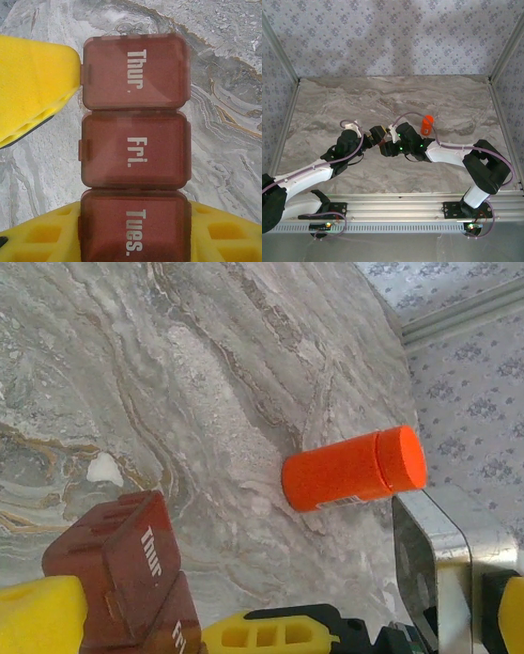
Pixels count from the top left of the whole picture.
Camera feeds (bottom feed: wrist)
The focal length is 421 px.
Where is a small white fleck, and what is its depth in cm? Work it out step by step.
Location: (104, 468)
Endpoints: (89, 465), (118, 470)
Span in pixels = sqrt((118 - 89)^2 + (470 - 465)^2) = 29 px
Actual span ≈ 1.6 cm
Distance from the camera = focal length * actual span / span in pixels = 421 * 1.6 / 29 = 23.2 cm
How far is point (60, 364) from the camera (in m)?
0.223
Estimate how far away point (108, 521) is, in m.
0.110
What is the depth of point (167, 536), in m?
0.127
